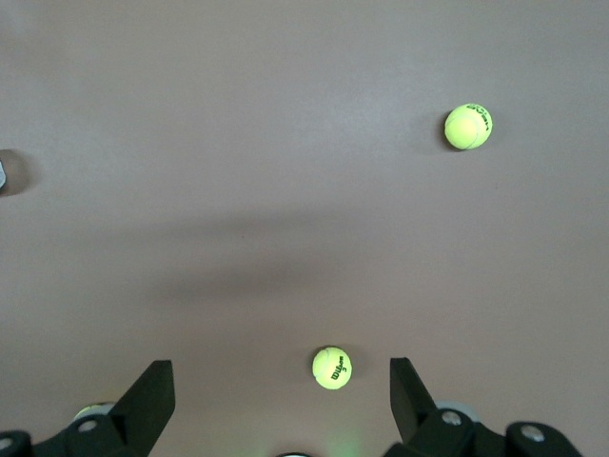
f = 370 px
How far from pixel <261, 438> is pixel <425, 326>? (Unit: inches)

15.3 in.

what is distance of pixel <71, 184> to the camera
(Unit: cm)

63.1 cm.

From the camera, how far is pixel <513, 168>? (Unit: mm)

602 mm.

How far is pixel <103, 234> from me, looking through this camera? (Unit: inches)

25.5 in.

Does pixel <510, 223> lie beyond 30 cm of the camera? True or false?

True.

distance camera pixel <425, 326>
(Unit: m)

0.659 m.

